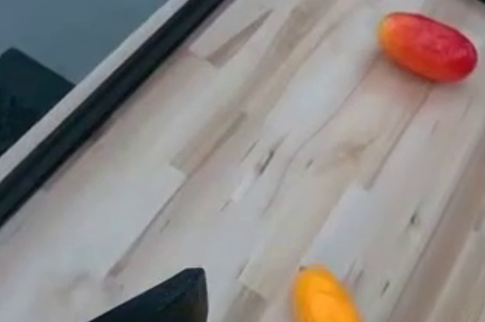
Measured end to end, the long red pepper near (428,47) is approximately 115 millimeters.
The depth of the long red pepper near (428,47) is 538 millimeters.
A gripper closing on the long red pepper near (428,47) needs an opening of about 64 millimeters.
